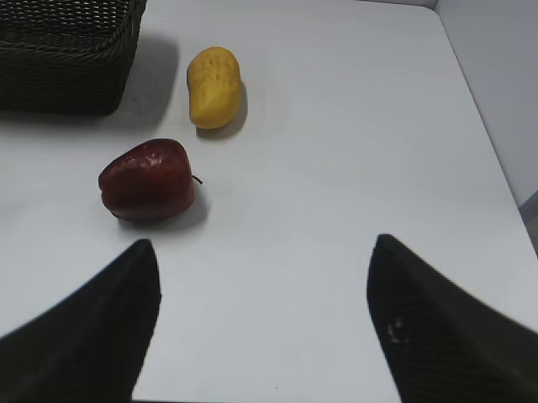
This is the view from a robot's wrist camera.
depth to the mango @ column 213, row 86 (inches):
17.5
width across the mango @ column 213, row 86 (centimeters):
6.2
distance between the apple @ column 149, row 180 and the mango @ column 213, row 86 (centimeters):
14.7
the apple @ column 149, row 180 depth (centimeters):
34.8
